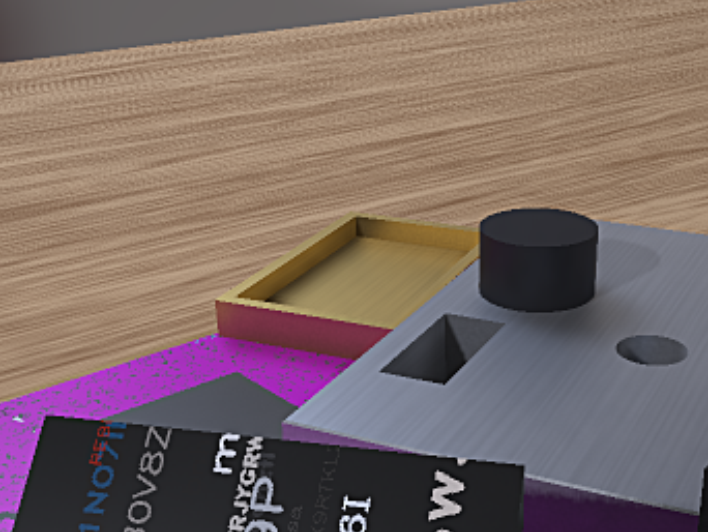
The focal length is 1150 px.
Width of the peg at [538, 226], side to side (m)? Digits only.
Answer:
0.03
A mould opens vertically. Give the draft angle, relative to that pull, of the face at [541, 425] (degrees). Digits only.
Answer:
90
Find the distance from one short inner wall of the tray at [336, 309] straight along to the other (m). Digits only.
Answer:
0.09
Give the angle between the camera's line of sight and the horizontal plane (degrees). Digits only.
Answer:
21
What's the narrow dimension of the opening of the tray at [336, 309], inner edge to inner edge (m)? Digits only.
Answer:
0.05
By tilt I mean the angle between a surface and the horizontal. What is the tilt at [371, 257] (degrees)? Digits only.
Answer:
0
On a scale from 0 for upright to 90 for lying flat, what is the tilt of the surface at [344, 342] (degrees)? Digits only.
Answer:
0
